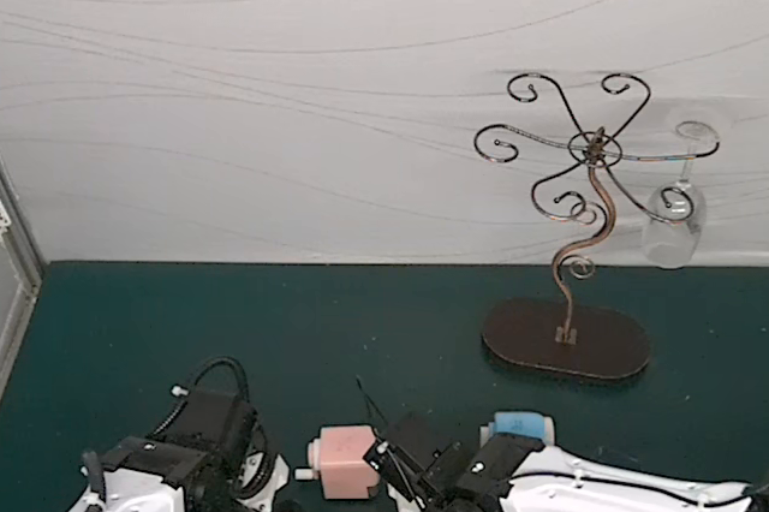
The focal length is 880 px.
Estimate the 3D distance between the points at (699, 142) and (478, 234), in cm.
40.0
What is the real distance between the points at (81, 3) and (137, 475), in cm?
60.7
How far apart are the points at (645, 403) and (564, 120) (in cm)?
37.8
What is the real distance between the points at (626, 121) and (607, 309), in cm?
30.6
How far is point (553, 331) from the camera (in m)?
1.136
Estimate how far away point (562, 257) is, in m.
1.036
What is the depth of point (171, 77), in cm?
104.0
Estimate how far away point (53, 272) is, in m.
1.241
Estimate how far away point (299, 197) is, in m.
1.165
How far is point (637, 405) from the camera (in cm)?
110.7
